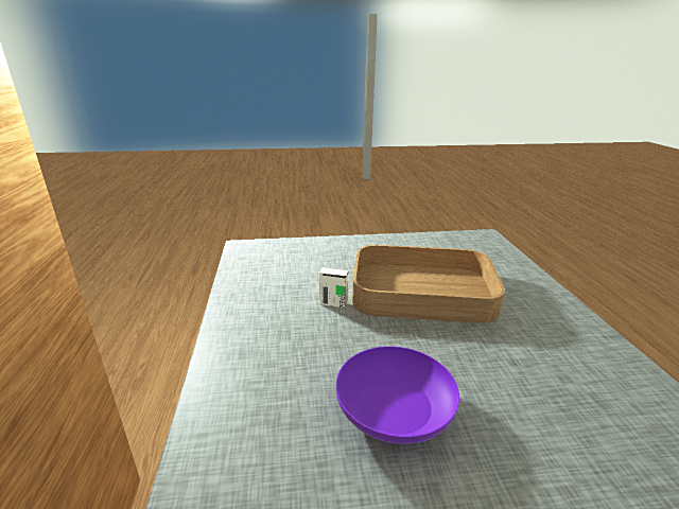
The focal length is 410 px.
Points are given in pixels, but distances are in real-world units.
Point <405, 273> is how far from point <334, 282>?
15.1 cm

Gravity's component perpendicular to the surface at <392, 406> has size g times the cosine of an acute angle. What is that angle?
0 deg

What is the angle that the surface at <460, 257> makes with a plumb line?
0 deg

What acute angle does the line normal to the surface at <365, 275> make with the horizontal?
89 deg

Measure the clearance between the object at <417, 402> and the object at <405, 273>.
9.9 cm

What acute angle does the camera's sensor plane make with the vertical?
26 deg

